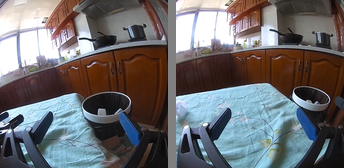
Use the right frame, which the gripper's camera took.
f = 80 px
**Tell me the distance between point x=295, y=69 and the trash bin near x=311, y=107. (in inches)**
about 21.9 inches

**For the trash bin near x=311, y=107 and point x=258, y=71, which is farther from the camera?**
point x=258, y=71

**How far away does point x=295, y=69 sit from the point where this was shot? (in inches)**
about 28.6 inches

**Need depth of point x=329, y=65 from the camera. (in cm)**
about 48.1 centimeters

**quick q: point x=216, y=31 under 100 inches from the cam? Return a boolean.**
true

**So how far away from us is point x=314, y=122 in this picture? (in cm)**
about 6.5 centimeters

